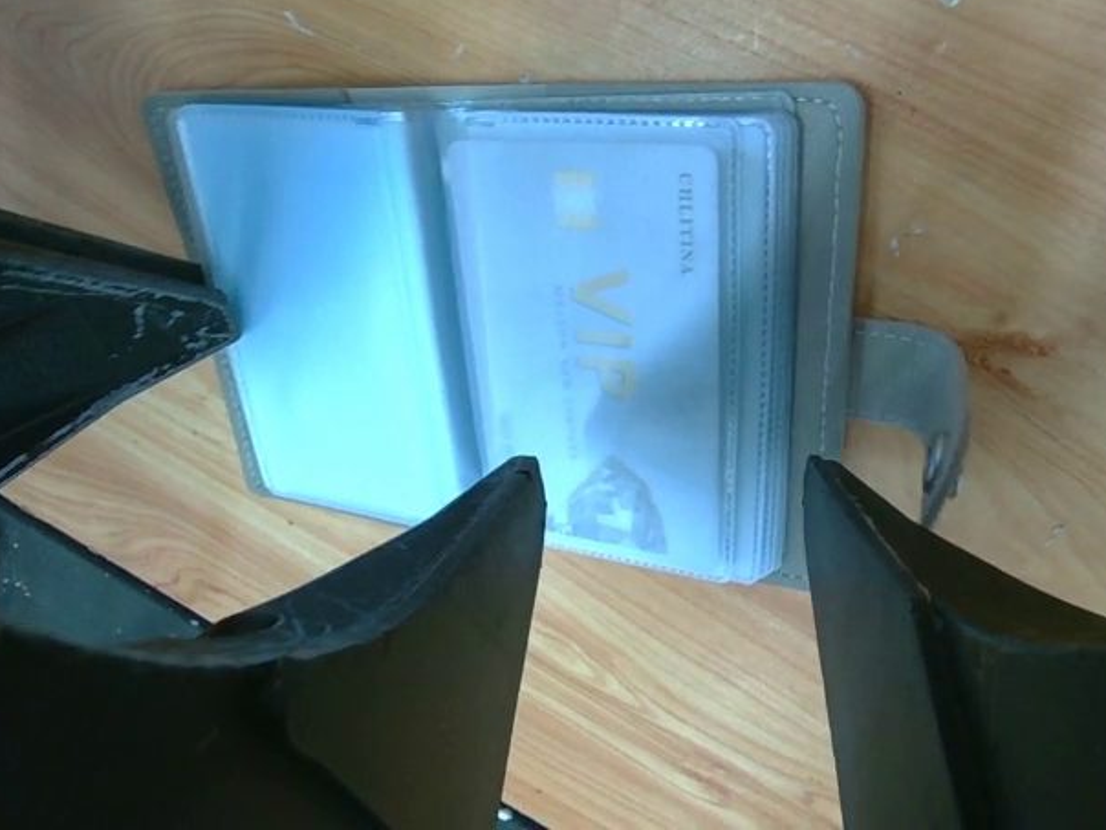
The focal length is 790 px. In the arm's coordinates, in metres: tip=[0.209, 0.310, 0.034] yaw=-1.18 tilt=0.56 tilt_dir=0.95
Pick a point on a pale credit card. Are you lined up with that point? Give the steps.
Pale credit card: at (608, 336)
Spot straight below the gripper: (664, 448)
Offset right in the image ≈ -0.011 m
Offset up in the image ≈ 0.023 m
Image right, in the arm's axes = (cos(yaw), sin(yaw)) = (cos(-1.18), sin(-1.18)) = (0.381, -0.925)
Image up, in the arm's axes = (-sin(yaw), cos(yaw)) = (0.925, 0.381)
Move = offset right * image right + offset up * image up = -0.011 * (0.381, -0.925) + 0.023 * (0.925, 0.381) = (0.017, 0.019) m
Goal = tip + move = (0.209, 0.310) + (0.017, 0.019) = (0.226, 0.329) m
Length of the move = sqrt(0.017^2 + 0.019^2) = 0.025 m
Lined up (within 0.02 m)? 0.025 >= 0.02, so no
